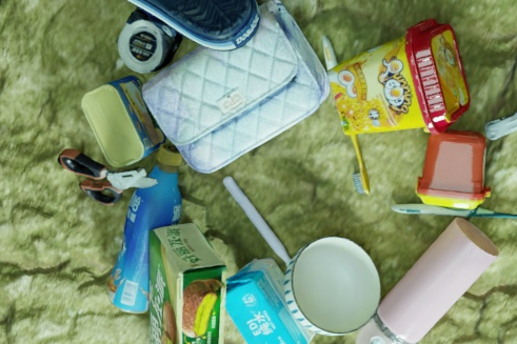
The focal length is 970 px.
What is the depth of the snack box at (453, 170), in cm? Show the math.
Opposite edges: (454, 131), (454, 208)
Real size across the view ≈ 8.5 cm
Size in the image = 208 − 131 = 77 px
Distance from the camera = focal length × real size ÷ size in the image = 970 × 8.5 ÷ 77 = 107.1 cm
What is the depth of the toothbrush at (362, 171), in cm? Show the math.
Opposite edges: (325, 35), (365, 195)
Real size across the view ≈ 19.1 cm
Size in the image = √((365 − 325)² + (195 − 35)²) = 165 px
Distance from the camera = focal length × real size ÷ size in the image = 970 × 19.1 ÷ 165 = 112.3 cm
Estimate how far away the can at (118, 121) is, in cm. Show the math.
Opposite edges: (106, 84), (140, 161)
Real size across the view ≈ 10.0 cm
Size in the image = √((140 − 106)² + (161 − 84)²) = 84 px
Distance from the camera = focal length × real size ÷ size in the image = 970 × 10.0 ÷ 84 = 115.5 cm
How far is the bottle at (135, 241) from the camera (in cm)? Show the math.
Opposite edges: (176, 151), (119, 308)
Real size across the view ≈ 20.7 cm
Size in the image = √((176 − 119)² + (308 − 151)²) = 167 px
Distance from the camera = focal length × real size ÷ size in the image = 970 × 20.7 ÷ 167 = 120.2 cm
